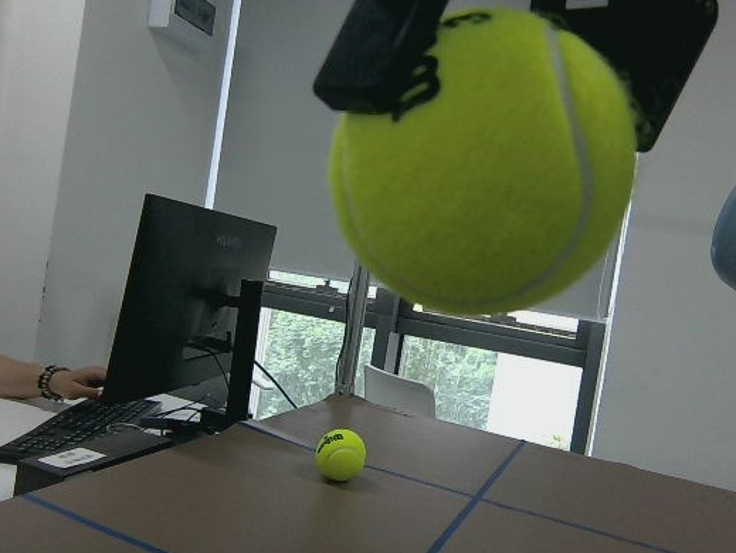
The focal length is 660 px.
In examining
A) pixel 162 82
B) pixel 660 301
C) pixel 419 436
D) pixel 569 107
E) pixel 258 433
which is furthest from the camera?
pixel 162 82

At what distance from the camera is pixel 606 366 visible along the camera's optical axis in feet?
7.44

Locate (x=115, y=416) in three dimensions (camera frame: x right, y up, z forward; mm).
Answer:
(-488, -270, 1271)

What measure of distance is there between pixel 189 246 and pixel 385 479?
48.8 centimetres

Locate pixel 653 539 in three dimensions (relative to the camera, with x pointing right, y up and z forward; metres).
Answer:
(0.366, -0.338, 0.843)

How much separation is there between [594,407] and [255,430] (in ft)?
5.43

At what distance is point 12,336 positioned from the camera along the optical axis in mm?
2075

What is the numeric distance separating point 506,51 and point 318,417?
3.612 feet

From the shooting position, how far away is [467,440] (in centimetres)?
119.2

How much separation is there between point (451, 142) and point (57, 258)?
220.7 cm

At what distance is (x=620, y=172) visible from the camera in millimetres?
131

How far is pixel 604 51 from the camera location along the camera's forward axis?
185mm

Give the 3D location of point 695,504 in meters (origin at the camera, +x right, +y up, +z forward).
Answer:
(0.513, -0.356, 1.027)

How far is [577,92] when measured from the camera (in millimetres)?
127

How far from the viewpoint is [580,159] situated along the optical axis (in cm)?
12.6

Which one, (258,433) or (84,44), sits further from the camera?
(84,44)

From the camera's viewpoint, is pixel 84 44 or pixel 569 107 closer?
pixel 569 107

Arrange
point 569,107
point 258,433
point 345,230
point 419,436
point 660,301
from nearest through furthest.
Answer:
point 569,107 < point 345,230 < point 258,433 < point 419,436 < point 660,301

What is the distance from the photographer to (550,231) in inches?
5.03

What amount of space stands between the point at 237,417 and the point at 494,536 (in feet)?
1.82

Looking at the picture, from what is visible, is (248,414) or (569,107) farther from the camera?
(248,414)

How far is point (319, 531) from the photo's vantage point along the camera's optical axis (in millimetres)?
713

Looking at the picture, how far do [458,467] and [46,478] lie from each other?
23.11 inches
